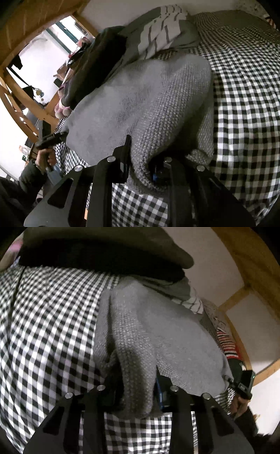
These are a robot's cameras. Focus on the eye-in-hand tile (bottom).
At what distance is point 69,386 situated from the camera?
3.45 inches

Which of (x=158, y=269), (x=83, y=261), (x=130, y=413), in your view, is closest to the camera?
(x=130, y=413)

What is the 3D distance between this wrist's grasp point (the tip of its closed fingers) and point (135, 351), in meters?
0.05

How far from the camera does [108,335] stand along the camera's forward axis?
0.408 ft

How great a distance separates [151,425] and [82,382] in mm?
100

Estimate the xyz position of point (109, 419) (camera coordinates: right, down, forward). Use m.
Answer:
(-0.033, 0.081, 0.090)

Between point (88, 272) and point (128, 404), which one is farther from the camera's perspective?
point (88, 272)

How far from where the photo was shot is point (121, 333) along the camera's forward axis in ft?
0.34

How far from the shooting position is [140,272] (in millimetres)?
284

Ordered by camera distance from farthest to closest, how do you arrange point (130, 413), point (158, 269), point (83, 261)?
point (158, 269) > point (83, 261) > point (130, 413)

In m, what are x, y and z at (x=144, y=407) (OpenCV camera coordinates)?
(0.004, 0.052, 0.076)

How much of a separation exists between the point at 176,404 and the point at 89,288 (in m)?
0.23

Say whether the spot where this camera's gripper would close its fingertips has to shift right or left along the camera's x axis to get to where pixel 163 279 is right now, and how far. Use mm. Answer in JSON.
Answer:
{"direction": "right", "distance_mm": 93}

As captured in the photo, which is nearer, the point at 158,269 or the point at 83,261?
the point at 83,261

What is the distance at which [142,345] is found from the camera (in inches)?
3.92

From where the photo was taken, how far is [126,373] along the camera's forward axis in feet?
0.28

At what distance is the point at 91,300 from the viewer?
6.68 inches

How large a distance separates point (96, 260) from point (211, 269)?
1.31m

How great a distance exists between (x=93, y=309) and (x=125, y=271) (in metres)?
0.18

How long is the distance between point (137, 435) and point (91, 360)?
0.11m

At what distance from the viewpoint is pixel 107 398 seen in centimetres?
6.8

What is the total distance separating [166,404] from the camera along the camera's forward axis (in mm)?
65

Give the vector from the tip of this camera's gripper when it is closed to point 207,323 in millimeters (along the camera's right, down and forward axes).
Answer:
(578, -204, 648)

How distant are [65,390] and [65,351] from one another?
0.04m

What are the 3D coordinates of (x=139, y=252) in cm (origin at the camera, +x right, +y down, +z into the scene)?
(0.1, -24.3, 20.9)

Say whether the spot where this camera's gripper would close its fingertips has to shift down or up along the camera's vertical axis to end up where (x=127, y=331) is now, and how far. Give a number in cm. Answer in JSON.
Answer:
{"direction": "up", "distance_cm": 4.7}
